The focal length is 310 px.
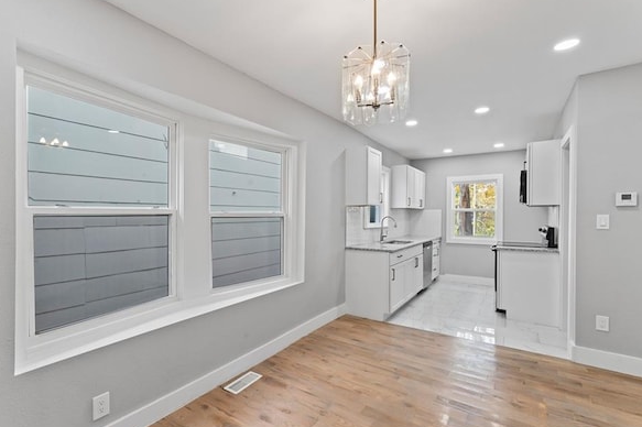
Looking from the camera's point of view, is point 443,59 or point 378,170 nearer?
point 443,59

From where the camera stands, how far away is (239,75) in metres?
2.70

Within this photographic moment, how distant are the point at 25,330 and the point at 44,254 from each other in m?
0.40

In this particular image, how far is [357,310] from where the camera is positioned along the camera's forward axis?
421cm

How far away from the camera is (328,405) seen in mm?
2211

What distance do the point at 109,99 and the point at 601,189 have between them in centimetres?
391

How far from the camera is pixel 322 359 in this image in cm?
293

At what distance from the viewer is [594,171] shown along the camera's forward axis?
2796mm

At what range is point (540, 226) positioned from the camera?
19.0ft

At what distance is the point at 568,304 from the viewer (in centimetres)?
310

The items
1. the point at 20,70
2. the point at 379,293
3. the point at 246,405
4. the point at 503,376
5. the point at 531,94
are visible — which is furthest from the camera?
the point at 379,293

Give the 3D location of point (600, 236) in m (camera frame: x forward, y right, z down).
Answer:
(2.77, 2.44, 0.20)

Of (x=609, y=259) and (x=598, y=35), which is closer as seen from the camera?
(x=598, y=35)

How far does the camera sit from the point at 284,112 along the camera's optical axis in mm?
3205

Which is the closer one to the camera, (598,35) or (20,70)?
(20,70)

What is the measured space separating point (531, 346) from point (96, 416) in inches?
149

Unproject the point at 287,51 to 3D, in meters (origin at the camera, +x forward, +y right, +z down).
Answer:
(2.39, -0.25, -1.22)

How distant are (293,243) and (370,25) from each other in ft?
7.25

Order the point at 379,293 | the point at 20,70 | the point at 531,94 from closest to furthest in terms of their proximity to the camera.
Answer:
the point at 20,70
the point at 531,94
the point at 379,293

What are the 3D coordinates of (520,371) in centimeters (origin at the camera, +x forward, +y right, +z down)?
(272, 173, 138)

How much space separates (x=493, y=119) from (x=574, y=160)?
1363mm

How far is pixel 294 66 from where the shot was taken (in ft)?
8.64

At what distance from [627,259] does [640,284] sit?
0.22 meters
